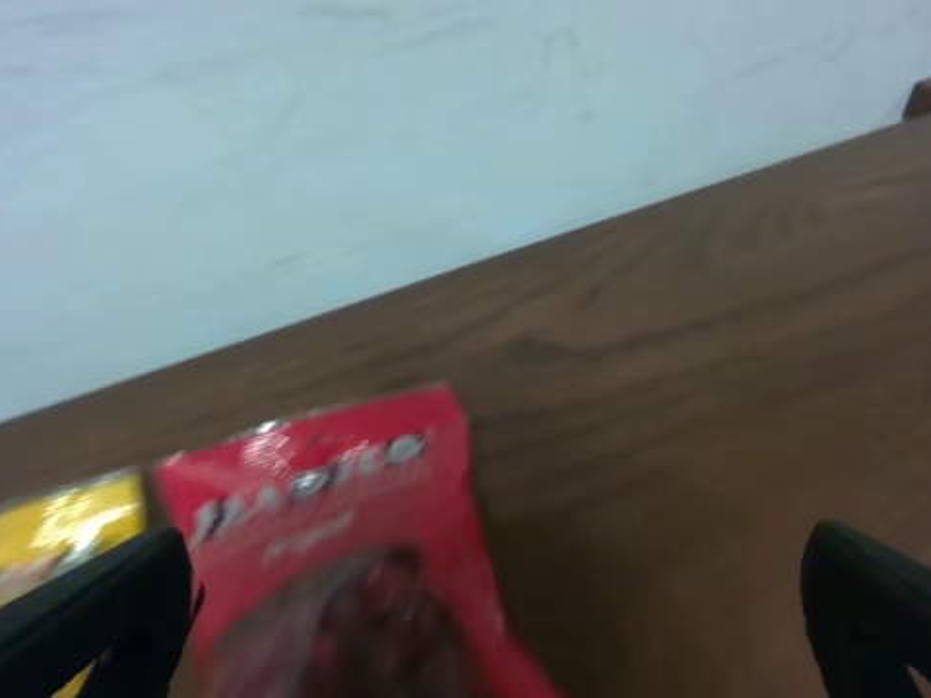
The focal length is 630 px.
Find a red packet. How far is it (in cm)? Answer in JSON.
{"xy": [322, 507], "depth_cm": 21.8}
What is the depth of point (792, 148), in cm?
45.3
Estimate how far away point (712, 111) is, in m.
0.398
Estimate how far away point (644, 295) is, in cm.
33.4
